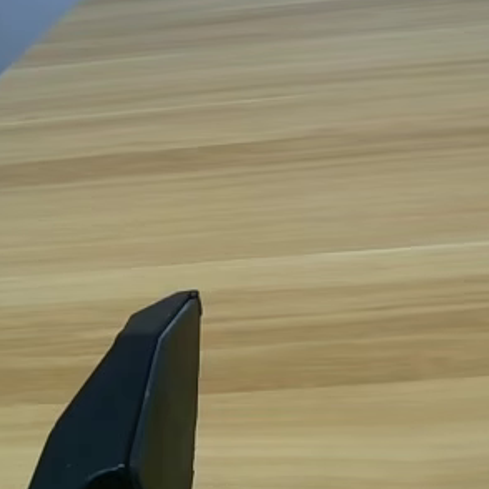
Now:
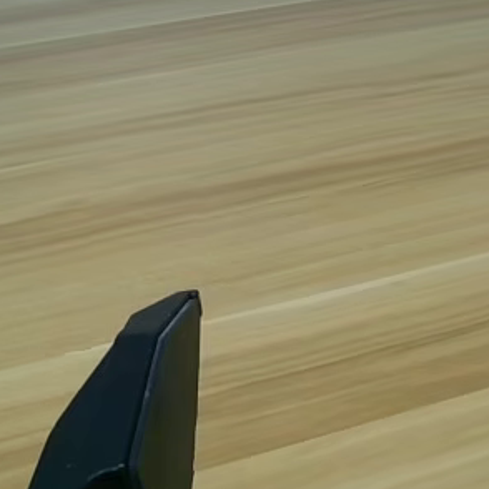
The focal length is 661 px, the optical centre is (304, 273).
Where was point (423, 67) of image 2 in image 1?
out of view
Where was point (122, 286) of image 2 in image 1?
[408, 199]
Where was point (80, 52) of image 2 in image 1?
[353, 11]
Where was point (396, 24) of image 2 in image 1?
out of view
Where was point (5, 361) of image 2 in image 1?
[290, 248]
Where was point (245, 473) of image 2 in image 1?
out of view
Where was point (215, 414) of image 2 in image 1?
out of view
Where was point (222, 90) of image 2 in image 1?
out of view
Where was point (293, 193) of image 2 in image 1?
out of view
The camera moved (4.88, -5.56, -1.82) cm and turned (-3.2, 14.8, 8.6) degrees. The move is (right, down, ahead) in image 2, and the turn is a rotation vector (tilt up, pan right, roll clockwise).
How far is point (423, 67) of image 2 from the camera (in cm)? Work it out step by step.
Match in image 1: out of view, so can't triangulate
Depth by eye ≈ 46.7 cm
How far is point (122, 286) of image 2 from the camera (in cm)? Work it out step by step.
Match in image 1: (408, 199)
Lens distortion: small
Without the rotation = (408, 199) rotated by (3.2, -14.8, -8.6) degrees = (222, 160)
Disparity in y = 160 - 286 = -126 px
Pixels from centre = 160 - 273 = -113 px
Depth = (focal length × move down - pixels from centre × move ahead) / disparity = (661 × (-5.56) - (-113) × (-1.82)) / (-126) = (-3675.16 - 205.66) / (-126) = -3880.82 / (-126) = 30.8 cm
